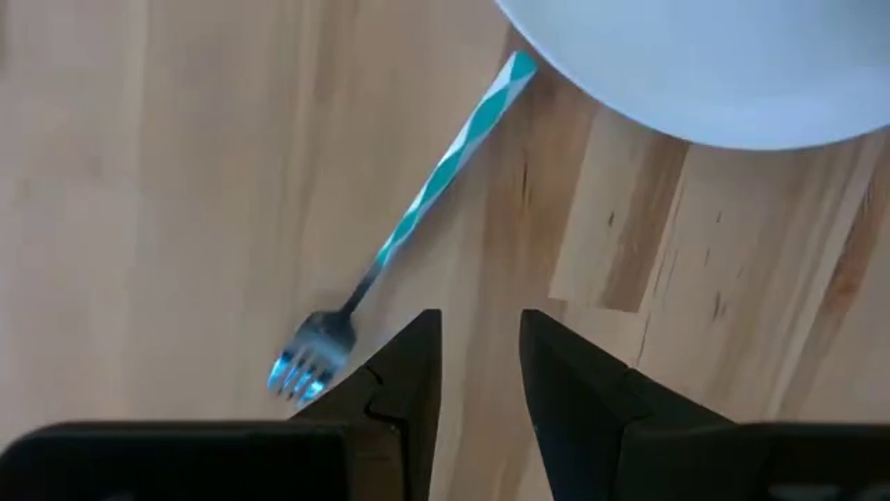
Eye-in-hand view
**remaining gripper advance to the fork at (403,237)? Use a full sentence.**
To be level with the fork at (403,237), the gripper must still advance 0.084m.

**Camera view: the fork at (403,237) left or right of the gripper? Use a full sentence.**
To center on the fork at (403,237), the arm must translate left.

